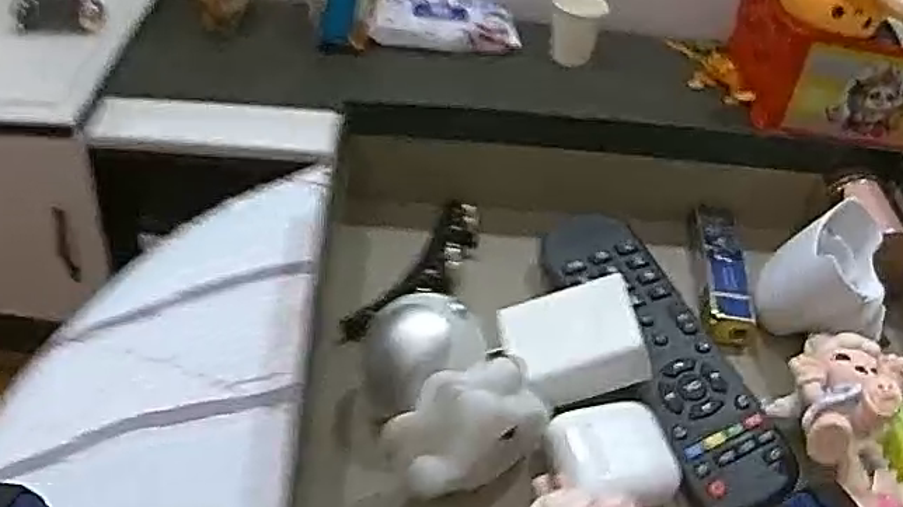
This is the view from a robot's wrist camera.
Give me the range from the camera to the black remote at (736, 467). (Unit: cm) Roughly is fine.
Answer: approx. 29 cm
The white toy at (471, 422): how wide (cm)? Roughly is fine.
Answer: approx. 5 cm
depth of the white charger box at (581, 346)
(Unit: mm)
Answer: approx. 300 mm
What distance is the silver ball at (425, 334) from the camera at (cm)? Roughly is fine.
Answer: approx. 28 cm
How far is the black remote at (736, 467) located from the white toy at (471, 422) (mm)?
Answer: approx. 105 mm
